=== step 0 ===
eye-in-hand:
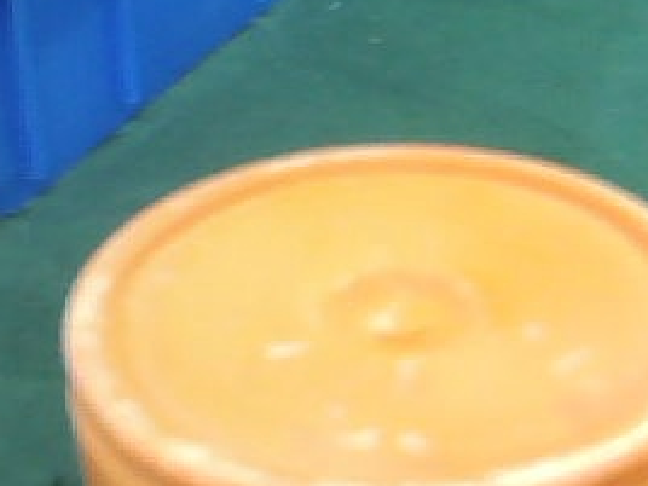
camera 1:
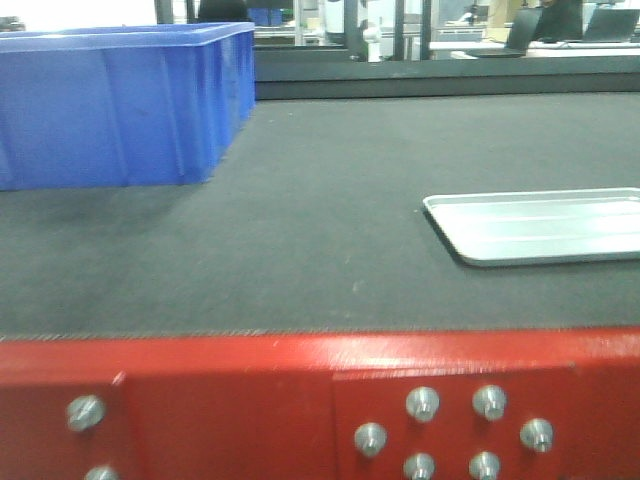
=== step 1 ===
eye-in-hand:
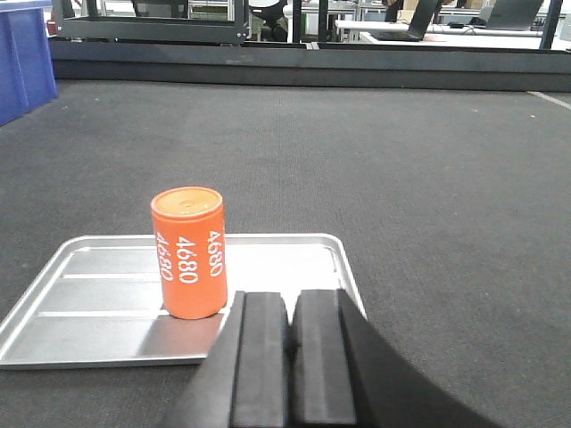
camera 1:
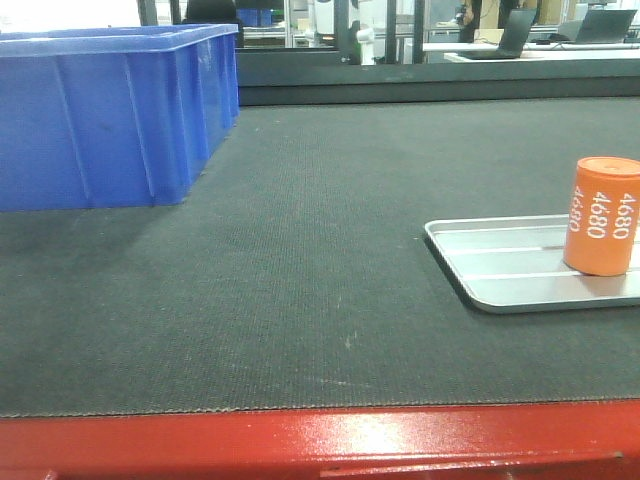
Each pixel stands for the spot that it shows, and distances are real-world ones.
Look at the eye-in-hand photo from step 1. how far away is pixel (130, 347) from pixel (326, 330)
222 mm.

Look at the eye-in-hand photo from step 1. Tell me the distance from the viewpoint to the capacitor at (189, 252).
280 mm.

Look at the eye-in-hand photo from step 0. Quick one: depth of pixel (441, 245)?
83 mm.

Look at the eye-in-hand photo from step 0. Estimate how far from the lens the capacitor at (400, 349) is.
75 mm.

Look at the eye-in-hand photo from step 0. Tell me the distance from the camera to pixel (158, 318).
78 mm.

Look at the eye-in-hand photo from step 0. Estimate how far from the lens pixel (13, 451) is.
502 mm.

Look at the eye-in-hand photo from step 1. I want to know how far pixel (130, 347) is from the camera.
278 mm.

